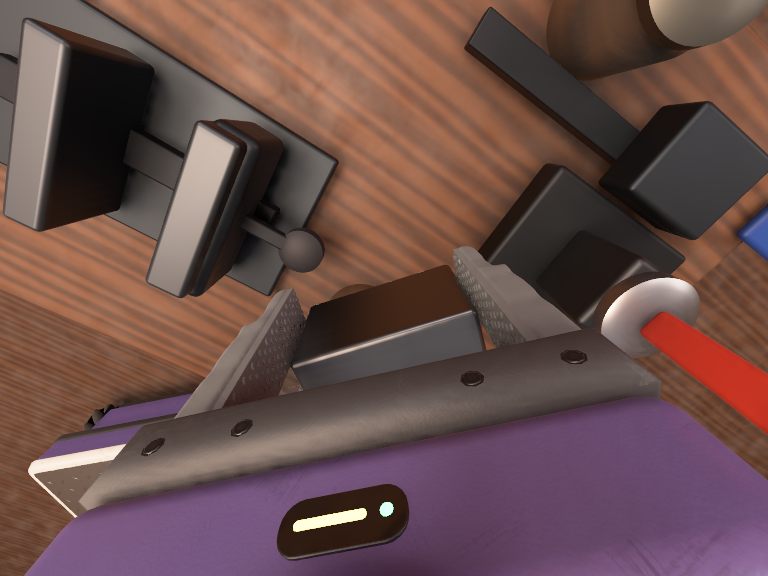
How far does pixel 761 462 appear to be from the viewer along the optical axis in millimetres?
849

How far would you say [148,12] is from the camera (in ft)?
0.94

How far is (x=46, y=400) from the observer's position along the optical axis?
30.40 inches

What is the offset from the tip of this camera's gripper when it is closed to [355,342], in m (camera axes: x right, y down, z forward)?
(-0.009, 0.025, -0.038)

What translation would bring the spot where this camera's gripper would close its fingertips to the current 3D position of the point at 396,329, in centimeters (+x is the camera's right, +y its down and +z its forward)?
(1.0, 1.9, -4.0)

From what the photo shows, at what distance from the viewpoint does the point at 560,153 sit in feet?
1.09

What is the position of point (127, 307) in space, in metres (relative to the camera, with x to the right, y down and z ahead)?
(-0.326, 0.025, 0.411)

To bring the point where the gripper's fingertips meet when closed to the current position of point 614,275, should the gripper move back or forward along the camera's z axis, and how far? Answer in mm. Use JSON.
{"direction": "forward", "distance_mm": 71}

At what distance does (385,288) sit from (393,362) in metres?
0.05

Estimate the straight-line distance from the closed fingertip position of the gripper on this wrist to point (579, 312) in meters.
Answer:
0.19

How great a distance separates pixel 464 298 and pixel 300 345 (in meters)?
0.08

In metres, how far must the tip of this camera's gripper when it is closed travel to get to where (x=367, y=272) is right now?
0.20

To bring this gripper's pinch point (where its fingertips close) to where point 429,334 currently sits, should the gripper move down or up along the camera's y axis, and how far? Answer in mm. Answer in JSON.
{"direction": "down", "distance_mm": 21}

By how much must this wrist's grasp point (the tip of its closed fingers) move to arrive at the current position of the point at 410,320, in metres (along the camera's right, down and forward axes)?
(0.016, 0.015, -0.037)

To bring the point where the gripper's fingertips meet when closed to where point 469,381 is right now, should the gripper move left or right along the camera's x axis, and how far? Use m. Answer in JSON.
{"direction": "right", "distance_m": 0.021}

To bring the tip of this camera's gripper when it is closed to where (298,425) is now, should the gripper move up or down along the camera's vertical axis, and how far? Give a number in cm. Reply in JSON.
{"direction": "down", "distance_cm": 2.8}

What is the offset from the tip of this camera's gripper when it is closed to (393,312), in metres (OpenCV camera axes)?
(0.009, 0.012, -0.025)

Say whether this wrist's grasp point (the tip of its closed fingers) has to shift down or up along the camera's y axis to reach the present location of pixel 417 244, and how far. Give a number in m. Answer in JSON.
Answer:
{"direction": "up", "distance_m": 0.050}

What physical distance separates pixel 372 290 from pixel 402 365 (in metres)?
0.06

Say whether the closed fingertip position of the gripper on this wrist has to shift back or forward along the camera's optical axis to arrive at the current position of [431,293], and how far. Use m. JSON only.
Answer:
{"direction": "back", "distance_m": 0.020}
